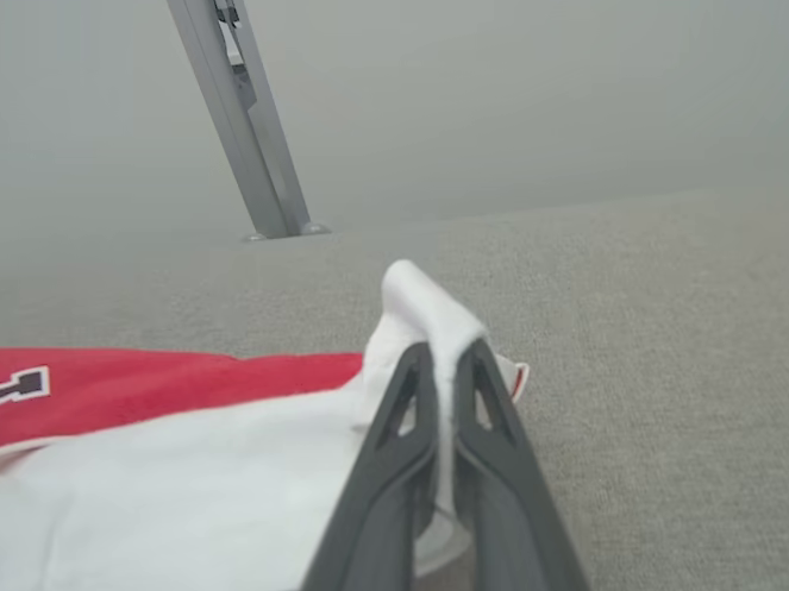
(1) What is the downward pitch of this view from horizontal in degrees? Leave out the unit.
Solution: 31
